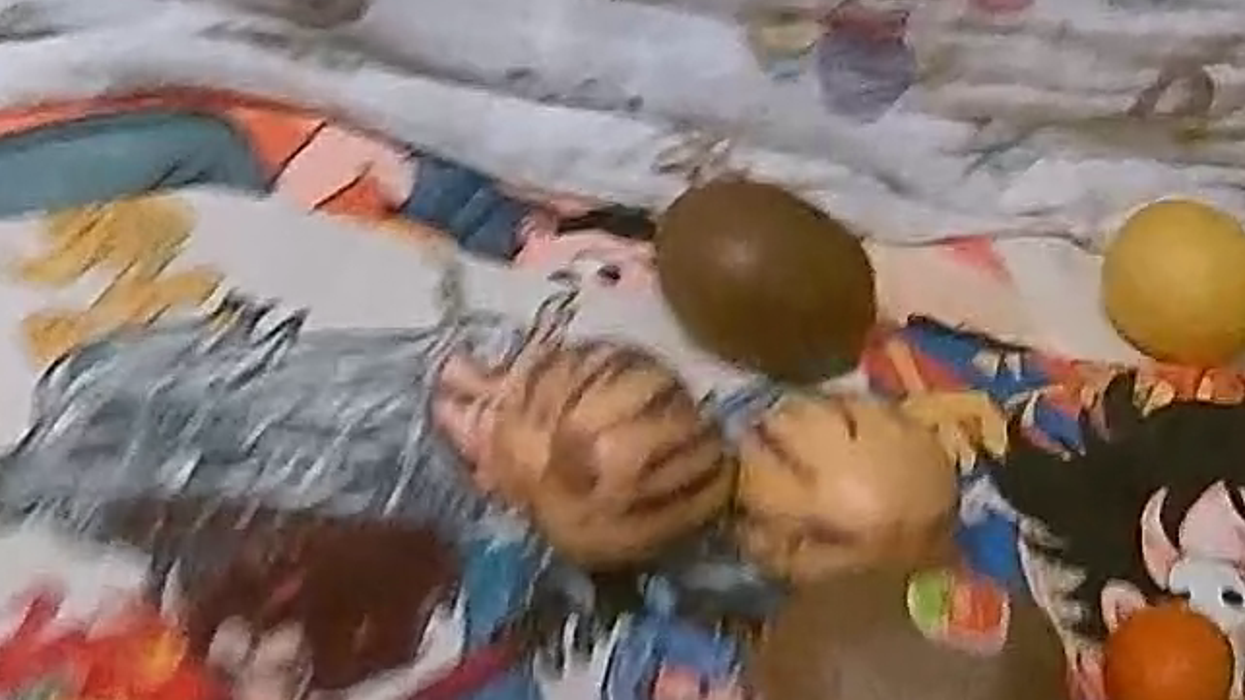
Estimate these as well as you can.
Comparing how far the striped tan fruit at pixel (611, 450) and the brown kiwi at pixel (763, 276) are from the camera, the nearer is the striped tan fruit.
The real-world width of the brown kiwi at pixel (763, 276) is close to 67 mm.
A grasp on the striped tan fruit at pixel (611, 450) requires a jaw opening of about 55 mm.
